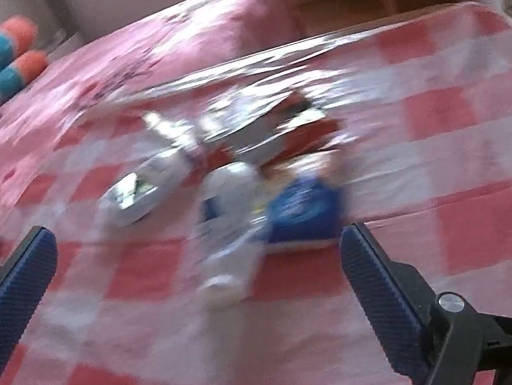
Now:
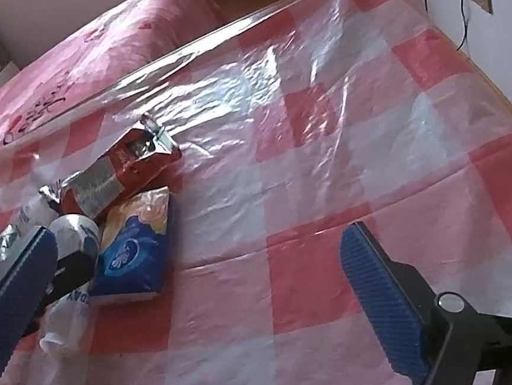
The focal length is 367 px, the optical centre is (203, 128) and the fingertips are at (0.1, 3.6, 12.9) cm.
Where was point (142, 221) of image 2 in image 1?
[316, 176]
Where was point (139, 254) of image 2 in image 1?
[317, 205]
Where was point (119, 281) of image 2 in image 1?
[297, 229]
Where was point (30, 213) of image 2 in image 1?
[164, 164]
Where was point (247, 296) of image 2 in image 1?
[419, 246]
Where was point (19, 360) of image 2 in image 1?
[145, 312]
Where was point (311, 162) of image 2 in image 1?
[461, 144]
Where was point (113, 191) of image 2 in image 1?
[274, 149]
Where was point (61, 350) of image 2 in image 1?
[223, 296]
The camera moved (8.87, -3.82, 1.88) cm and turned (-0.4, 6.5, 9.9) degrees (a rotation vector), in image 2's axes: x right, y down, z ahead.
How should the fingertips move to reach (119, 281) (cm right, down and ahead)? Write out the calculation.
Match in image 1: (297, 229)
Lens distortion: too large to triangulate
Depth: about 19.4 cm
Right of the camera: about -4.8 cm
Down from the camera: about 8.8 cm
From the fingertips = (right, down, depth) - fingertips = (-4.8, 8.8, 19.4) - (0.1, 3.6, 12.9) = (-4.9, 5.2, 6.5) cm
Between the fingers? no
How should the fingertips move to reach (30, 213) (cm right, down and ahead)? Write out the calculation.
Match in image 1: (164, 164)
Lens distortion: too large to triangulate
Depth: about 28.9 cm
Right of the camera: about -15.1 cm
Down from the camera: about 7.4 cm
From the fingertips = (right, down, depth) - fingertips = (-15.1, 7.4, 28.9) - (0.1, 3.6, 12.9) = (-15.2, 3.8, 16.0) cm
Between the fingers? no
